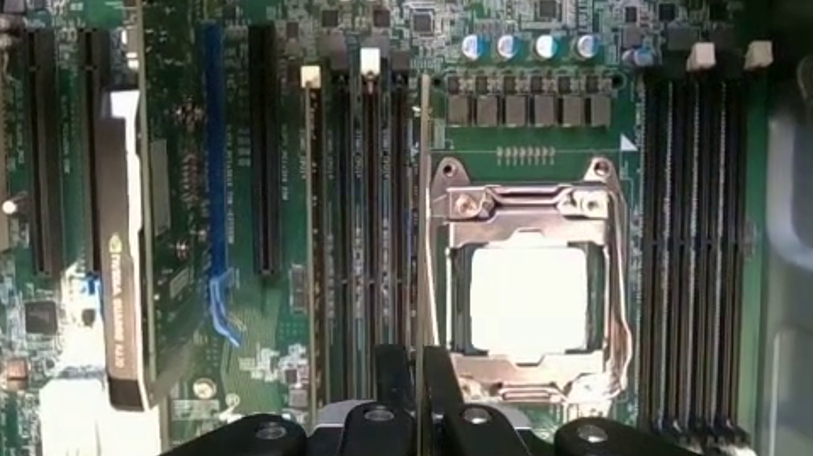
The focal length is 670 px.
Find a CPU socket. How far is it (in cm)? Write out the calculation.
Pixel: (527, 311)
Endpoints: (527, 185), (527, 402)
Size in the image = 402 − 185 = 217 px
Actual size ≈ 8.2 cm
Depth = focal length × actual size ÷ size in the image = 670 × 8.2 ÷ 217 = 25.3 cm
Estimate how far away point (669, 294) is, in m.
0.250
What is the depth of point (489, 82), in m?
0.246
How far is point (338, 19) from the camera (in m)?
0.244
